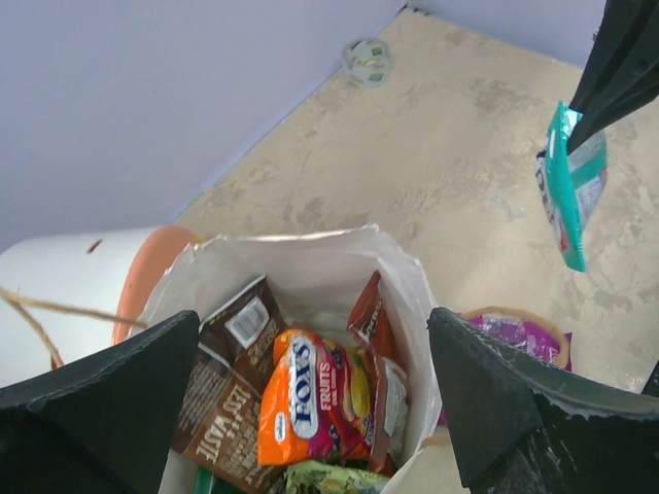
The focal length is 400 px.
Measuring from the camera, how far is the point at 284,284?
416mm

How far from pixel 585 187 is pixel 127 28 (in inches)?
22.20

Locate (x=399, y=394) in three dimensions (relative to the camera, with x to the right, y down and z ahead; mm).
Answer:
(55, 124, 343)

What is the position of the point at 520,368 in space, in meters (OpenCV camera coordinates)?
(0.041, 0.026, 0.088)

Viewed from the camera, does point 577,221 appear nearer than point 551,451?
No

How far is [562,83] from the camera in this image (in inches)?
28.77

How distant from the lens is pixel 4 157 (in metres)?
0.477

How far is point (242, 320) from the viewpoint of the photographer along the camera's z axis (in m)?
0.387

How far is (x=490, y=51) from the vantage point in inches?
31.26

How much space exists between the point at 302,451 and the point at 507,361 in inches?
11.66

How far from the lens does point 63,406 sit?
0.073 meters

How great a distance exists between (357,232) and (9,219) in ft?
1.607

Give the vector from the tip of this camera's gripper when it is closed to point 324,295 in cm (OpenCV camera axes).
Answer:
(-0.3, 2.5, 29.7)

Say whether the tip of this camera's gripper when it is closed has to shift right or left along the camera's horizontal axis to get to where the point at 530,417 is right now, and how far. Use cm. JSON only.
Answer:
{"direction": "right", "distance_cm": 4.5}

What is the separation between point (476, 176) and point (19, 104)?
636mm

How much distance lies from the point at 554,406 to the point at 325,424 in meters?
0.335

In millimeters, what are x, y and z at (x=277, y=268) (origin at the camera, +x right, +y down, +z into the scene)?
(-54, 17, 381)

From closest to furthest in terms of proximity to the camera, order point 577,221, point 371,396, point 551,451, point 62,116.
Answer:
point 551,451 < point 577,221 < point 371,396 < point 62,116

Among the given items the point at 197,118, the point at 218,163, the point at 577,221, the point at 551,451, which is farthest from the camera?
the point at 218,163

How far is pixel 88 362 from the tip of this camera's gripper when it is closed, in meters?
0.074

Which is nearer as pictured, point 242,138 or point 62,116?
point 62,116

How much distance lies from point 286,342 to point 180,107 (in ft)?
1.405

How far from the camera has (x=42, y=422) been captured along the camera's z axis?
68mm

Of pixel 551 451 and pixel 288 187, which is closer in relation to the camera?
pixel 551 451

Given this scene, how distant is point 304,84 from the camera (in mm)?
793

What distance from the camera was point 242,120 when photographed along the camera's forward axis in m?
0.725

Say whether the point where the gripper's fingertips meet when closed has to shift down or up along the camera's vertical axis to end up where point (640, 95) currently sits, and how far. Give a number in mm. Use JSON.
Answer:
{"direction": "up", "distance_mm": 147}
